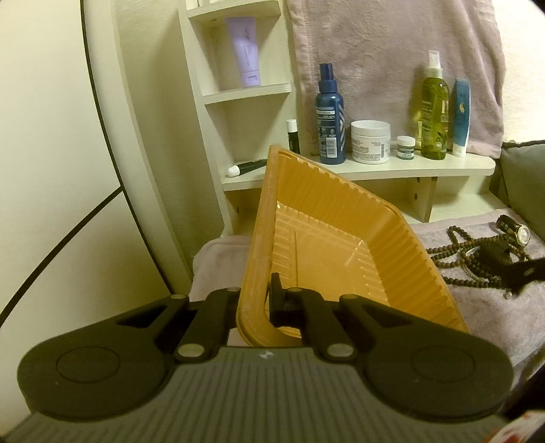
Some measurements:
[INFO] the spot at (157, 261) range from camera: 0.541 m.
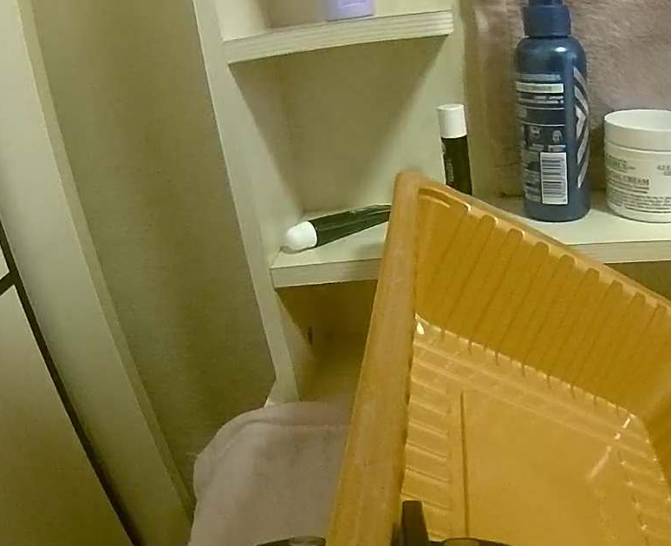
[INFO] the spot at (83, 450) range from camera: 0.512 m.
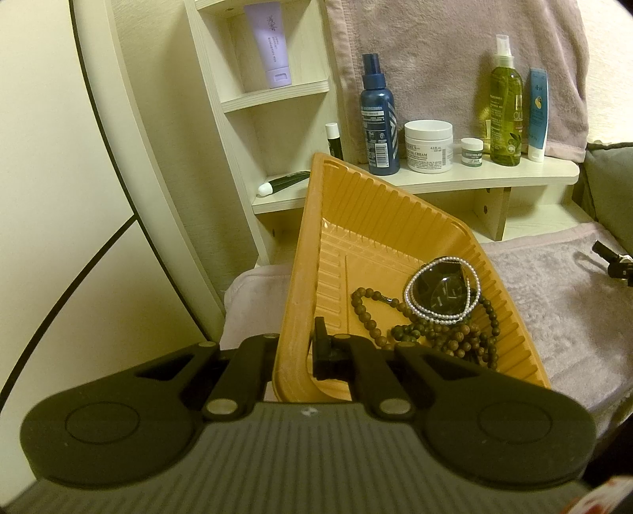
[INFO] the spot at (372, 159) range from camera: 0.351 m.
